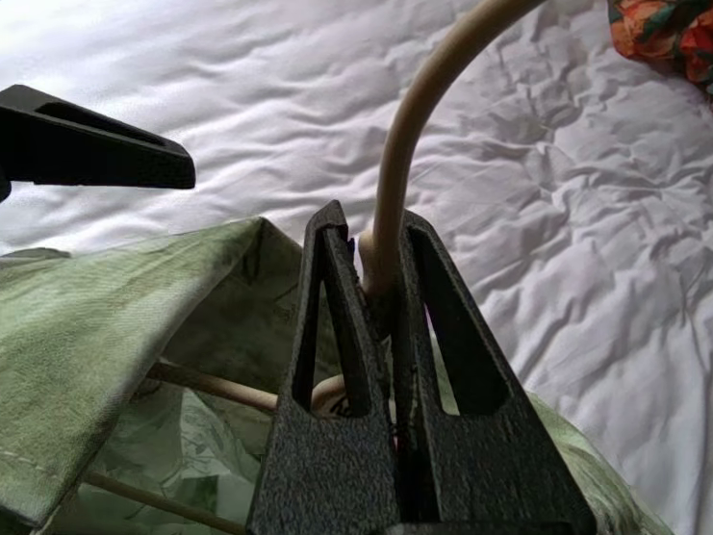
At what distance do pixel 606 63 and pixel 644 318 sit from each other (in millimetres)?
352

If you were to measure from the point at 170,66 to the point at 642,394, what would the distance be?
1.929ft

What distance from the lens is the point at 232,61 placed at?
27.14 inches

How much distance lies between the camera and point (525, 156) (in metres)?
0.71

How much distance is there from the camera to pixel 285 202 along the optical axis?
2.063 ft

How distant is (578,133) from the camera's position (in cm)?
74.1

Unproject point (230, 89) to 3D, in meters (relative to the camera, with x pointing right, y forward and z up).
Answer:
(-0.140, 0.673, 0.196)

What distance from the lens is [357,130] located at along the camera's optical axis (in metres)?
0.68

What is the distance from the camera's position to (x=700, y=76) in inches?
30.52

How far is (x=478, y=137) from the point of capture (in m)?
0.71

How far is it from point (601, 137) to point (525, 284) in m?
0.23

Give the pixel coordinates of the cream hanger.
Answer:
(438,63)

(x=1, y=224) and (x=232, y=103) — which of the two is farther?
(x=232, y=103)

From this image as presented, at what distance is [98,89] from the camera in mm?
638

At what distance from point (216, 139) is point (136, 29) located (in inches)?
6.75

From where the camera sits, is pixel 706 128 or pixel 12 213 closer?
pixel 12 213

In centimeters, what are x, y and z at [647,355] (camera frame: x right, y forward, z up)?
(28.3, 62.2, -8.5)

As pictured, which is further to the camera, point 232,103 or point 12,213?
point 232,103
